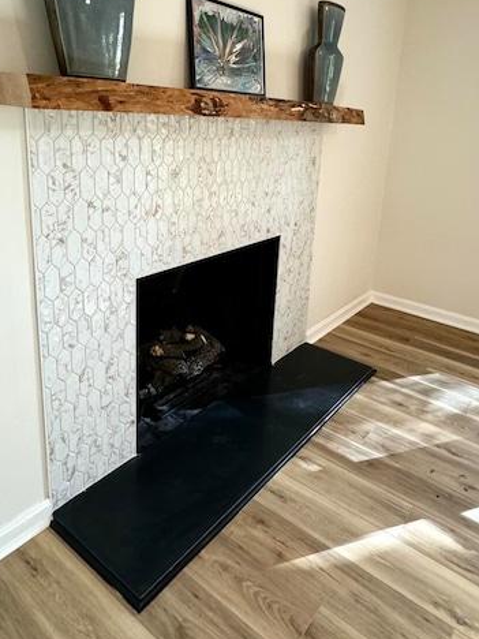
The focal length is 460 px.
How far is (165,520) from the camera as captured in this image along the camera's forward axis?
1.70m

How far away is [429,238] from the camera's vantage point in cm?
314

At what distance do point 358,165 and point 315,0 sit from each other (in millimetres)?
1068

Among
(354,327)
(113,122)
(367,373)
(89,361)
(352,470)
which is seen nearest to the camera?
(113,122)

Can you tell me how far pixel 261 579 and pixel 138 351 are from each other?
2.75 feet

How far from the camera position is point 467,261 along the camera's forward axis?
9.94ft

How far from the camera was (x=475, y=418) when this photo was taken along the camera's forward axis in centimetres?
228

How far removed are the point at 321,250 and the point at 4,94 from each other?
197cm

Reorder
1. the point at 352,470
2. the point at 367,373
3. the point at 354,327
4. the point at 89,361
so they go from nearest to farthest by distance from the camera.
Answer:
the point at 89,361
the point at 352,470
the point at 367,373
the point at 354,327

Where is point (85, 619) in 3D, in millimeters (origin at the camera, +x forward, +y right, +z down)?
(1445, -406, 772)

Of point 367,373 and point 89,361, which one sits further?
point 367,373

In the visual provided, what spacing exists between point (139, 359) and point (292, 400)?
0.78 metres

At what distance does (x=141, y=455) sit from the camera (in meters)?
1.97

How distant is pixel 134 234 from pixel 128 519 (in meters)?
0.94

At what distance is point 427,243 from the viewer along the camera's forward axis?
316 cm

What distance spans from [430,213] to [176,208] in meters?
2.13

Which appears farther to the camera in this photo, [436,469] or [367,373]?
[367,373]

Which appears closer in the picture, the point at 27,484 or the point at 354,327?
the point at 27,484

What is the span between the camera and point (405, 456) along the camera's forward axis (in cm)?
204

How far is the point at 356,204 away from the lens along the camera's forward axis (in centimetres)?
295

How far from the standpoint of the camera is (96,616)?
145cm

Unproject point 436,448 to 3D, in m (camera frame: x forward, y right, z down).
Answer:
(2.09, 0.85, 0.52)

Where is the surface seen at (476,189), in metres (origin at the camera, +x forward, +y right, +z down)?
(2.84, 1.55, -0.87)
